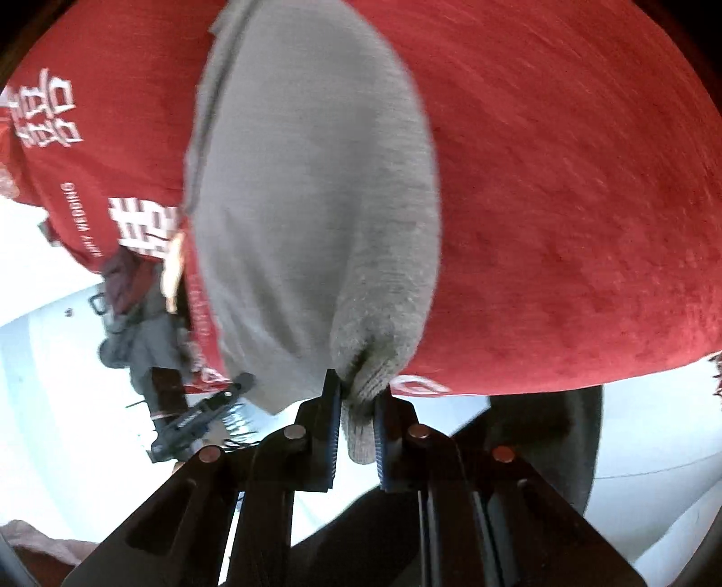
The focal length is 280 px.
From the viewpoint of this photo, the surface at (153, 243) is 76.5 cm away.
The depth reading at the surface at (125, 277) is 80.2 cm.
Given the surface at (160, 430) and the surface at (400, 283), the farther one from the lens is the surface at (160, 430).
